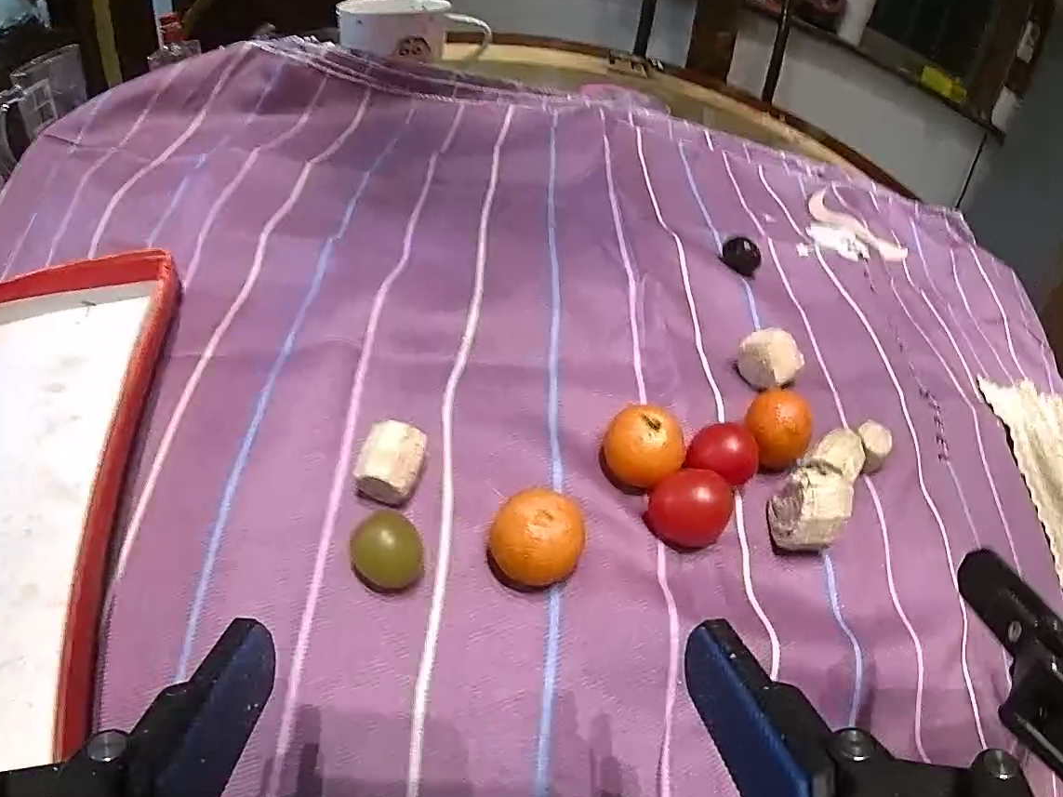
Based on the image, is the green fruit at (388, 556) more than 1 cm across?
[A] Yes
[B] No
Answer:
A
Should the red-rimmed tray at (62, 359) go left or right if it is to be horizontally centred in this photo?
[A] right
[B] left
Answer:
A
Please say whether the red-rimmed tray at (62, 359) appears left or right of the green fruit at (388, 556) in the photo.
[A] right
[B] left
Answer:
B
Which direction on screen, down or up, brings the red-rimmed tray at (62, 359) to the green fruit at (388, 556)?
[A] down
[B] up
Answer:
A
